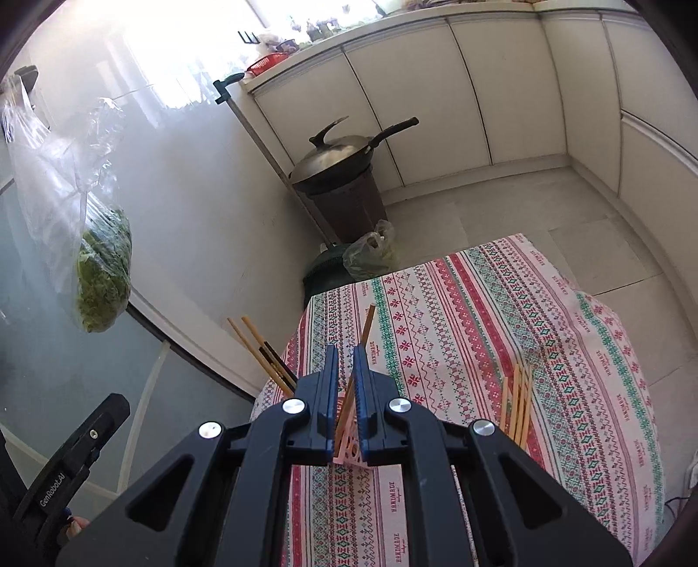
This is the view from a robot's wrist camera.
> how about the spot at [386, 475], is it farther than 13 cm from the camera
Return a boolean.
true
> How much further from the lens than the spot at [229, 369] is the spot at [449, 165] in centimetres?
53.2 cm
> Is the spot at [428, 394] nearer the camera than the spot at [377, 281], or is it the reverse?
the spot at [428, 394]
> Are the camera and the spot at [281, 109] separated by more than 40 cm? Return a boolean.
true
